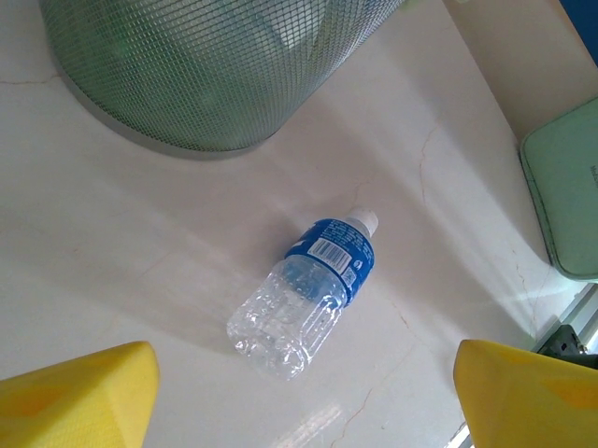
Operator: Relative to the gripper, how far over to the left or right is the bottle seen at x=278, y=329?
Robot: Left 1.6 centimetres.
Operator: How far away does the bottle sit from the point where this was shot?
Robot: 24.9 centimetres.
